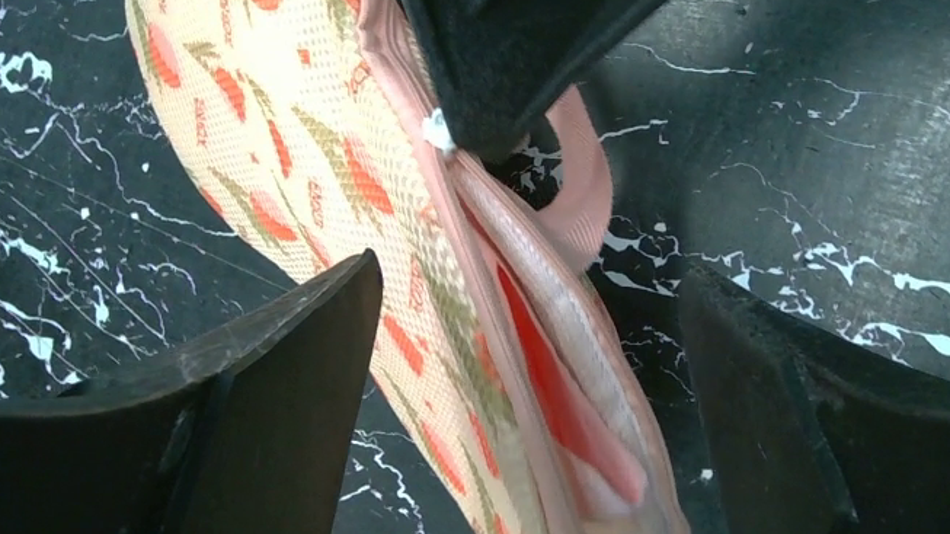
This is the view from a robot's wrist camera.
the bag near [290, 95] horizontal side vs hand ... Left
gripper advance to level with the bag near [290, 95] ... 0.07 meters
